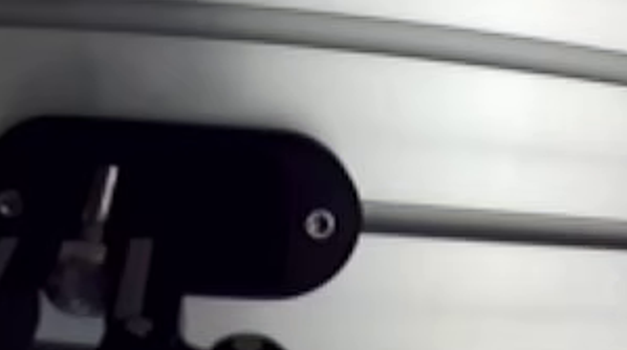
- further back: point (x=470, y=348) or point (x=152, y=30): point (x=470, y=348)
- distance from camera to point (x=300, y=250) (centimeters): 21.0
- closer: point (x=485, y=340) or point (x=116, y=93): point (x=116, y=93)
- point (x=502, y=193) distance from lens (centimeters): 22.6
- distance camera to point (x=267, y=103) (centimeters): 21.2
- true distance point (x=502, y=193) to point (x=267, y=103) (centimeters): 7.2
